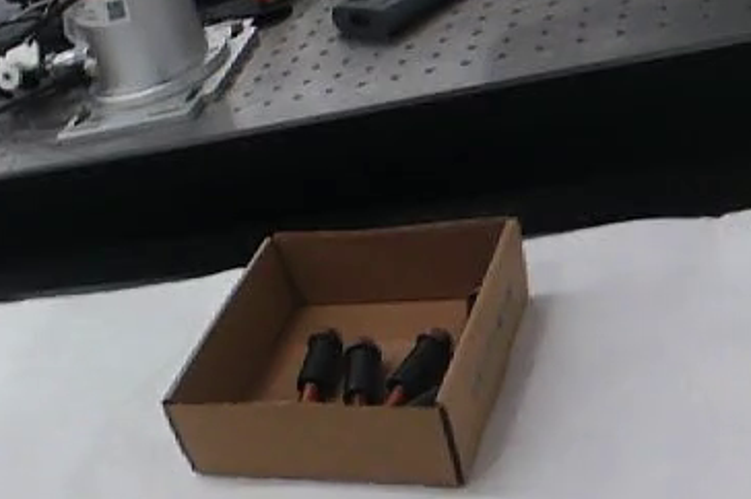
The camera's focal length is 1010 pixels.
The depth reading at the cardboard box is 629 mm.
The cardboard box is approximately 169 mm in width.
